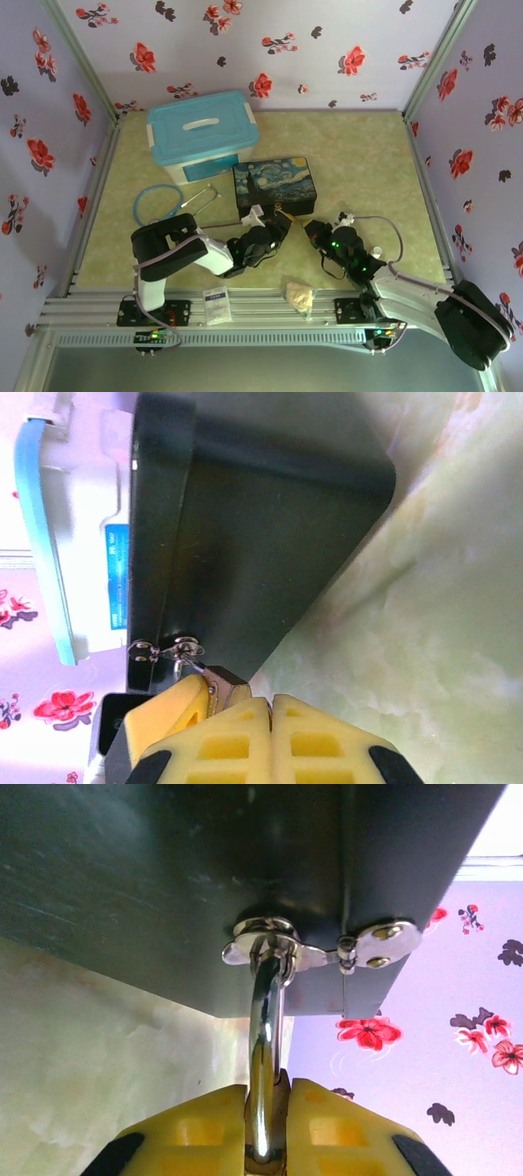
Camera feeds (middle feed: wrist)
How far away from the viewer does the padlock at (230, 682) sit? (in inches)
5
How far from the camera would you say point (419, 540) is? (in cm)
13
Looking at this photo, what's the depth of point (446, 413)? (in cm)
11
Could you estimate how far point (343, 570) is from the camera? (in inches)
7
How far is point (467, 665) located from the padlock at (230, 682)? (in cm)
8
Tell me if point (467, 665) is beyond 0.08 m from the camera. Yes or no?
Yes
